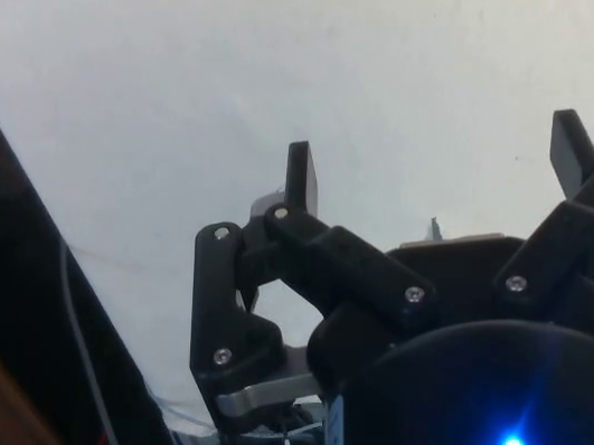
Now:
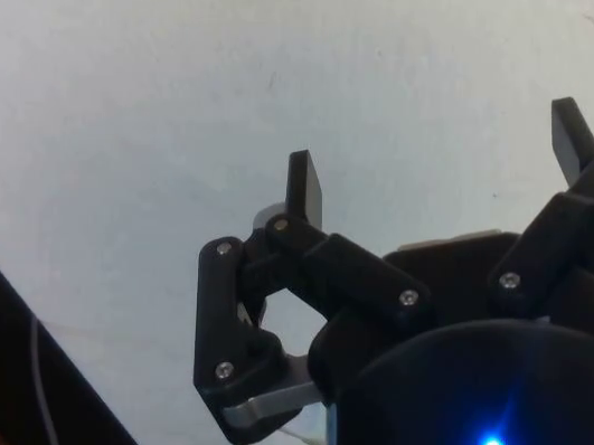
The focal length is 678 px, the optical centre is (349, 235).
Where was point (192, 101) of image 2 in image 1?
[252, 42]
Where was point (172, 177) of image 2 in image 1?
[220, 114]
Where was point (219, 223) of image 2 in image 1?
[257, 162]
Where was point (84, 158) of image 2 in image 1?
[139, 88]
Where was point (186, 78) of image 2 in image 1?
[249, 20]
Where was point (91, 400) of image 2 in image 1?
[103, 328]
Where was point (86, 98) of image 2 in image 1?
[151, 31]
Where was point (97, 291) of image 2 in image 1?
[129, 220]
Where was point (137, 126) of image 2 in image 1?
[194, 62]
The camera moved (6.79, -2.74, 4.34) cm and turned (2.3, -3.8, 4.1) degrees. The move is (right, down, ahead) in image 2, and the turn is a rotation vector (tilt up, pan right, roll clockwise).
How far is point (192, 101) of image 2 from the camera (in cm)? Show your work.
Same point in image 1: (252, 42)
Lens distortion: small
Corrected for the turn = (252, 42) rotated by (-2.3, 3.8, -4.1) degrees = (286, 78)
Parallax in x = 286 - 192 = 94 px
Pixels from centre = 286 - 349 = -63 px
Depth = (focal length * move right - pixels from centre * move ahead) / parallax = (678 * 6.79 - (-63) * 4.34) / 94 = (4603.62 - (-273.42)) / 94 = 4877.04 / 94 = 51.9 cm
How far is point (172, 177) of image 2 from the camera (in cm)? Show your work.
Same point in image 1: (220, 114)
Lens distortion: small
Corrected for the turn = (220, 114) rotated by (-2.3, 3.8, -4.1) degrees = (260, 151)
Parallax in x = 260 - 172 = 88 px
Pixels from centre = 260 - 349 = -89 px
Depth = (focal length * move right - pixels from centre * move ahead) / parallax = (678 * 6.79 - (-89) * 4.34) / 88 = (4603.62 - (-386.26)) / 88 = 4989.88 / 88 = 56.7 cm
